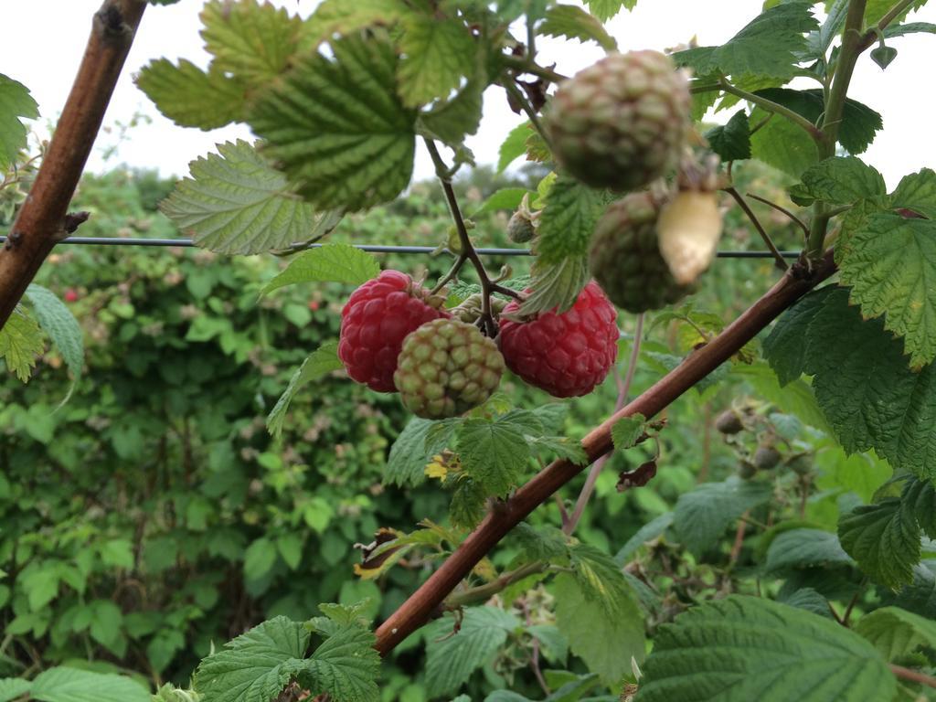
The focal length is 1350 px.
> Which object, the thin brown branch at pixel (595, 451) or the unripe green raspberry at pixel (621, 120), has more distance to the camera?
The thin brown branch.
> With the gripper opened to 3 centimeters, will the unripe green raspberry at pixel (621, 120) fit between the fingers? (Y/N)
Y
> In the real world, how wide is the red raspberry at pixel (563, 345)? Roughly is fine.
Probably around 2 centimeters.
